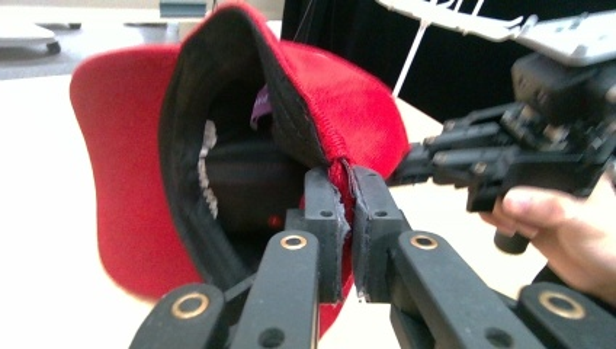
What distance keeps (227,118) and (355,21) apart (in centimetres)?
146.4

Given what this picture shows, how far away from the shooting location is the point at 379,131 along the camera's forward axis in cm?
18.2

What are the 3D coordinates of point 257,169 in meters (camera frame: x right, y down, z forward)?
(-0.024, -0.002, 0.155)

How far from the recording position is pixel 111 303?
223 mm

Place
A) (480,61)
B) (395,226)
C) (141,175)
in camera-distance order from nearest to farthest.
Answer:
(395,226) < (141,175) < (480,61)

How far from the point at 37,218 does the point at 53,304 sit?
8.5cm

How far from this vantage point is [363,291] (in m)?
0.09

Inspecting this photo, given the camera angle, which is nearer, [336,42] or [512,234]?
[512,234]

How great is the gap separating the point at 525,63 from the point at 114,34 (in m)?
2.25

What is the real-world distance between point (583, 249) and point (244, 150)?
0.693 ft

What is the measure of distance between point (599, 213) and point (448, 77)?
103.2 cm

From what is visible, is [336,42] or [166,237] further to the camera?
[336,42]

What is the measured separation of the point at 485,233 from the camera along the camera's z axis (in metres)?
0.38

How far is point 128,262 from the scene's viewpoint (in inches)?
8.26

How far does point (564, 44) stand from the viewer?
0.17 metres

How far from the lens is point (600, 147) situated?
0.17m

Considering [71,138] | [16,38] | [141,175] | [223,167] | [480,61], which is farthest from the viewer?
[16,38]

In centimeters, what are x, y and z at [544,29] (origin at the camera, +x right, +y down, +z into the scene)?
(14.2, -8.6, 18.7)

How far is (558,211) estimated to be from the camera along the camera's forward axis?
179mm

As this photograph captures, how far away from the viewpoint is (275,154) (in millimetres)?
152

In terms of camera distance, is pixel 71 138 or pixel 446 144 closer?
pixel 446 144

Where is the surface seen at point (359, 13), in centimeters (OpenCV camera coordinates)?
(23.9, -72.0, 140.9)

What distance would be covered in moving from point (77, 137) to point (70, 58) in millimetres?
1583
